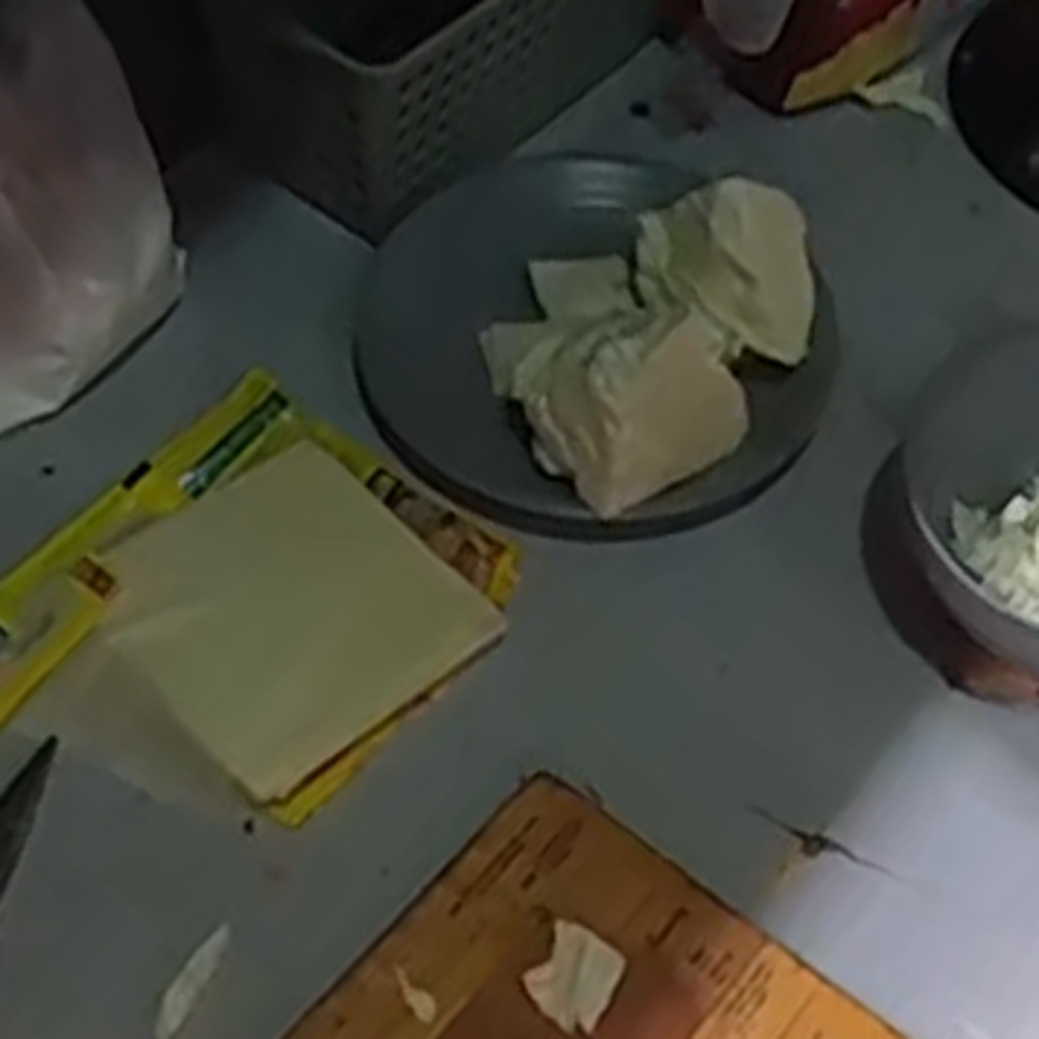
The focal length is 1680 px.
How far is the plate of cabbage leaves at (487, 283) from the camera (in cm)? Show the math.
Endpoints: (352, 346), (839, 346)
Actual size ~ 22.2 cm
Size in the image = 839 - 352 = 487 px
Depth = focal length * actual size / size in the image = 1680 * 22.2 / 487 = 76.6 cm
